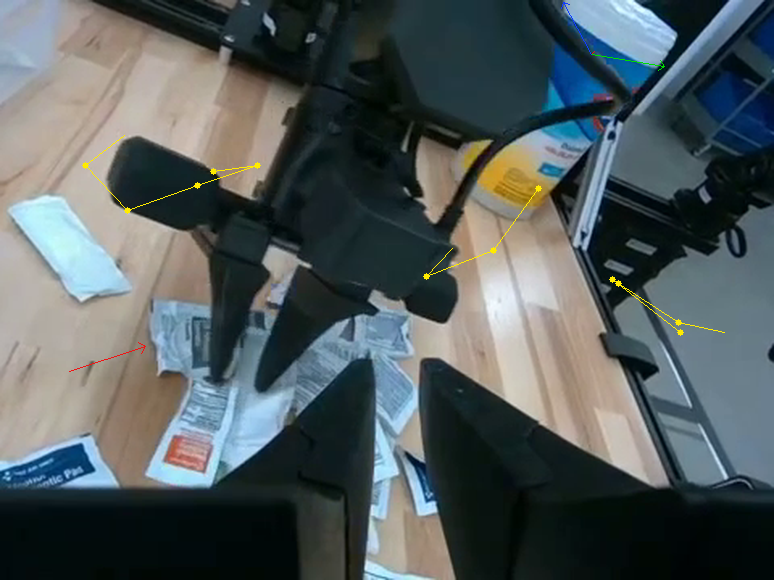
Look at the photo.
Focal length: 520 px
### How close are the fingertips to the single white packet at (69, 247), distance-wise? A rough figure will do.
I'd put it at 276 mm.

